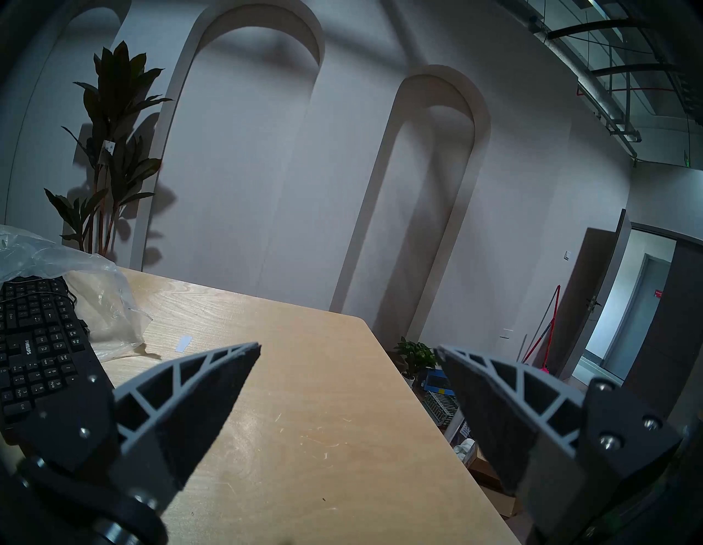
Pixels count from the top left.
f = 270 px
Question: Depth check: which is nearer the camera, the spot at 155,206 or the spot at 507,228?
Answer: The spot at 155,206.

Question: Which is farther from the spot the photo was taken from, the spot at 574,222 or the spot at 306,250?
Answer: The spot at 574,222.

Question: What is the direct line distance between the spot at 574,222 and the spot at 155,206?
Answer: 3.78 m.

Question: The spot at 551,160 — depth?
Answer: 2.03 m.

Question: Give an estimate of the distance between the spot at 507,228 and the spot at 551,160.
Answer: 0.75 m.

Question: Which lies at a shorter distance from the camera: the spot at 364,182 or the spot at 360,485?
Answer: The spot at 360,485.

